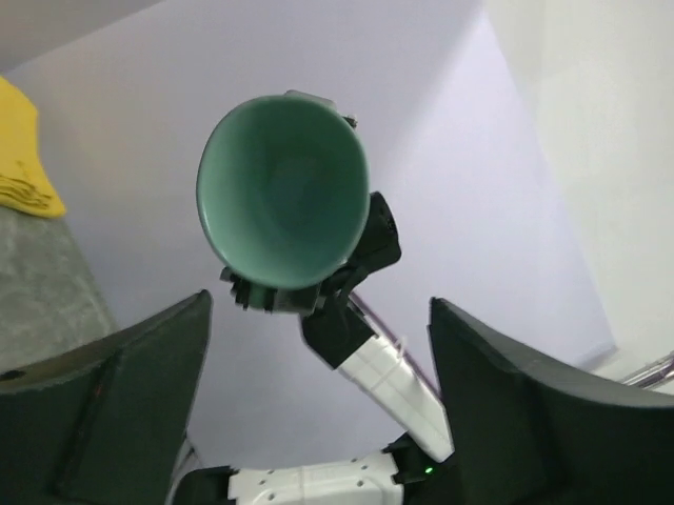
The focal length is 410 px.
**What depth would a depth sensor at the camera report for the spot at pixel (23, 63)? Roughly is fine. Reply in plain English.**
Depth: 0.73 meters.

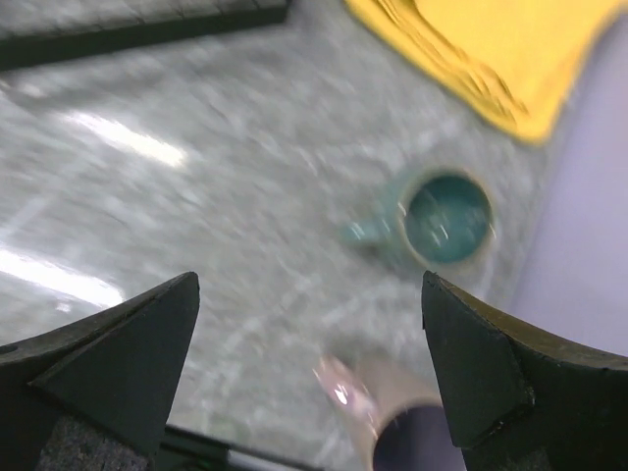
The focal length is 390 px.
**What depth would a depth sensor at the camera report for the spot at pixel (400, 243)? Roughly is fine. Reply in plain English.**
Depth: 0.32 meters.

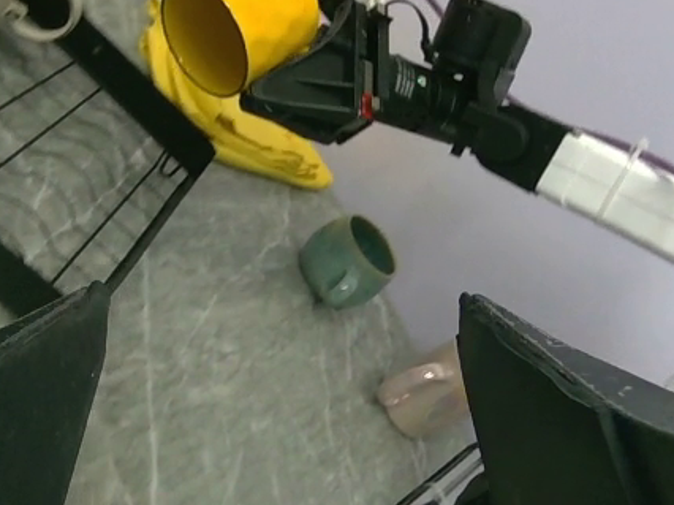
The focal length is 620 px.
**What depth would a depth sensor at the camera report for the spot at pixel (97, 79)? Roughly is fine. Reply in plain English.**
Depth: 0.61 meters.

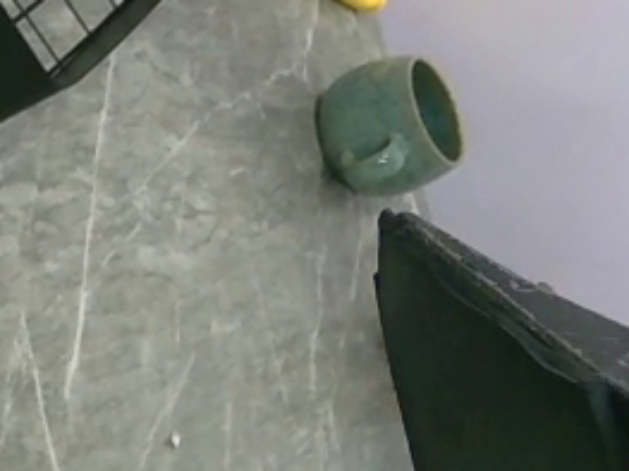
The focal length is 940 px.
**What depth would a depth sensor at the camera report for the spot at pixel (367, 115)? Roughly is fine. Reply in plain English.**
Depth: 0.72 meters.

